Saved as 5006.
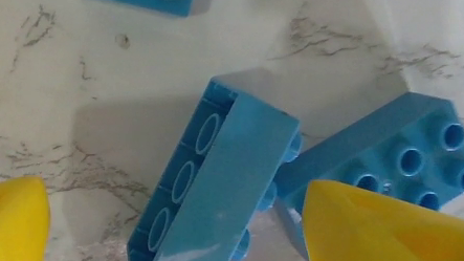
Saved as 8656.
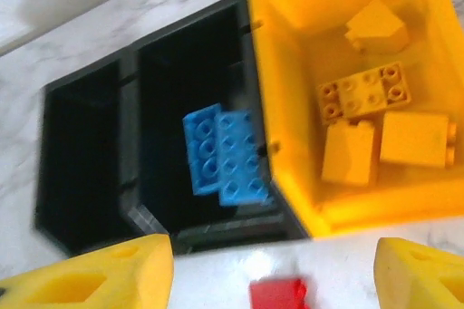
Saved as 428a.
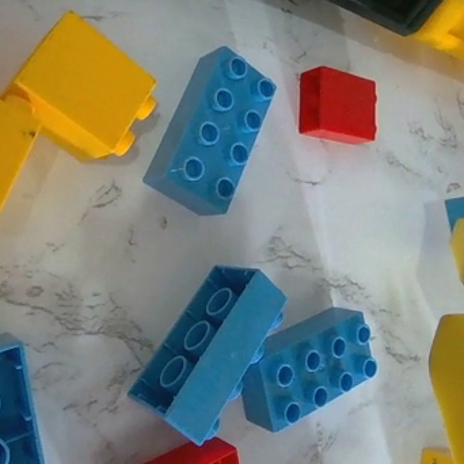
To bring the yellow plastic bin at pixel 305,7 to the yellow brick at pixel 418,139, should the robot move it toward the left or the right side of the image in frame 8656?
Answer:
right
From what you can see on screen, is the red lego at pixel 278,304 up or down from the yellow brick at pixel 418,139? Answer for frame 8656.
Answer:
down
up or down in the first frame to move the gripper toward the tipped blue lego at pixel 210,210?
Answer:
down
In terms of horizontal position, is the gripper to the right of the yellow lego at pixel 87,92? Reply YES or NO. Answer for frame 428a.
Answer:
YES
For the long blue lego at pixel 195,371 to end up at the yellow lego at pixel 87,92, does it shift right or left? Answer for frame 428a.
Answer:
left
